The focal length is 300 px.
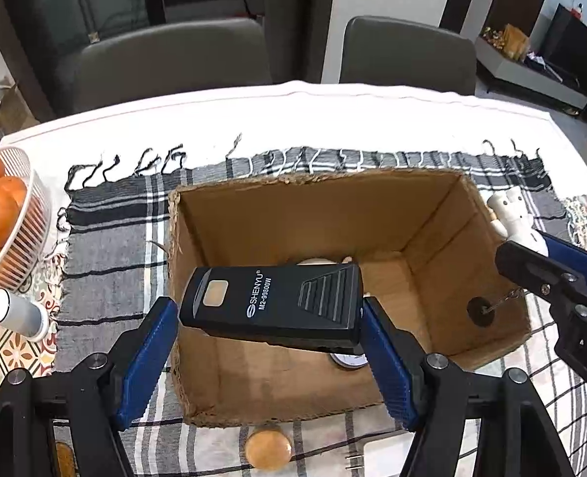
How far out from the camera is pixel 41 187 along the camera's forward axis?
0.311 m

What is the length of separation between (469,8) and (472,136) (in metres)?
2.624

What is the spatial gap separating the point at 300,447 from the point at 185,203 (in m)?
0.245

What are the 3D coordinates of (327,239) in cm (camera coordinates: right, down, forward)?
(3.2, 0.1, 27.8)

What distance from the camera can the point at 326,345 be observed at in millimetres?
104

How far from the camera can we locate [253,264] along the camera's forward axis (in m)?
0.297

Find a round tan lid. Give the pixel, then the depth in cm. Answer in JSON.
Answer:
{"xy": [268, 450], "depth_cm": 20.7}

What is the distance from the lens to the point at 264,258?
11.38 inches

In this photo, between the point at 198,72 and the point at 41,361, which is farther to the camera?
the point at 198,72

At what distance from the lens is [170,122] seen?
42.3 cm

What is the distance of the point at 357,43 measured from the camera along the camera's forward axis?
1.632 ft

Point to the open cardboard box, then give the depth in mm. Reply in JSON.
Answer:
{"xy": [319, 204], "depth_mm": 224}

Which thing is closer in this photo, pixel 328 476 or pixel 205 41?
pixel 328 476

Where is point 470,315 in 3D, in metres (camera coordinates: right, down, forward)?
(0.159, 0.069, 0.231)

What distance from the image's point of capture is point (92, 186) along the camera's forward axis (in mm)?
354

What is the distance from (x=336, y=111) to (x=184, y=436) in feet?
1.629

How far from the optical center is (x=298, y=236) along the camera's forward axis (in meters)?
0.264

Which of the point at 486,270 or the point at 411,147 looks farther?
the point at 411,147

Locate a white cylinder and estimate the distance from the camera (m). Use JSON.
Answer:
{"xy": [19, 313], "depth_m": 0.214}

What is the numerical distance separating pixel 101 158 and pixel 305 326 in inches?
16.79
